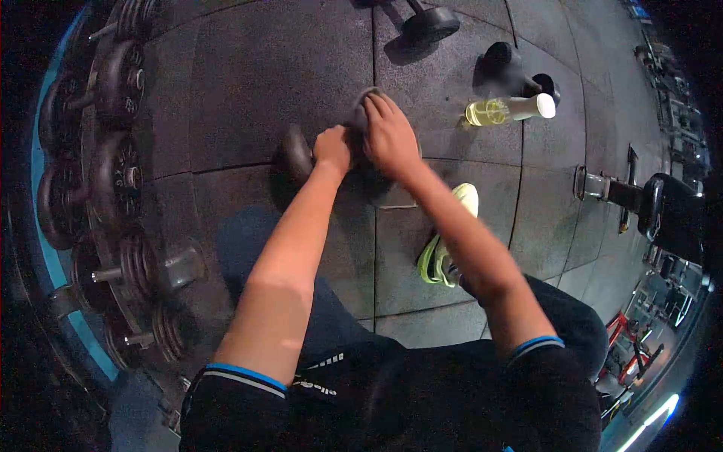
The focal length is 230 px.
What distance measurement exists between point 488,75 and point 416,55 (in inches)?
9.05

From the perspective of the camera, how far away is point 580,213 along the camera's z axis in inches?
28.61

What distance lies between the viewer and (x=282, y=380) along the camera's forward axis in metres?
0.18

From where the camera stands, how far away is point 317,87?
46.8 centimetres

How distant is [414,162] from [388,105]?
0.12 m

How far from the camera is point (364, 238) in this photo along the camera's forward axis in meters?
0.63

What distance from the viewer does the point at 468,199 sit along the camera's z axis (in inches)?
22.43

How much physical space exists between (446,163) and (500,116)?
20.8 cm

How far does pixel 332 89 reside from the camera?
48.1 cm

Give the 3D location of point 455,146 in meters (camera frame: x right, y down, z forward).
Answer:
(0.257, -0.231, 0.573)

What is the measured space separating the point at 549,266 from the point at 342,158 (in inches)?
39.80

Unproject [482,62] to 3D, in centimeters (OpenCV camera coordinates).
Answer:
(35.6, -49.8, 48.5)

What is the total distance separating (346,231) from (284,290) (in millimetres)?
396

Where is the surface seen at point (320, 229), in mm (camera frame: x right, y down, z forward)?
(-60, -1, 331)

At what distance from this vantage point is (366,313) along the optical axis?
0.71m

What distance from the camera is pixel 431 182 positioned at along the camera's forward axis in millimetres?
346

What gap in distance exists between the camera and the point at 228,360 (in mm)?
167

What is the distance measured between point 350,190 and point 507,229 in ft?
1.80
